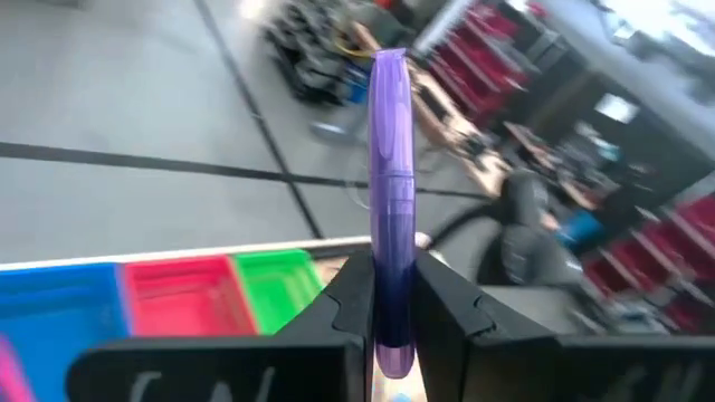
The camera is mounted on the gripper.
Is it the purple marker or the blue bin at pixel (x=60, y=300) that's closer to the camera?
Answer: the purple marker
What's the physical length of the purple marker?
Answer: about 8.7 centimeters
Could a parallel gripper set to 2.3 centimeters close around the purple marker?
Answer: yes
In the actual world, the blue bin at pixel (x=60, y=300) is how far from the purple marker at pixel (x=391, y=96)?
Answer: about 37.9 centimeters
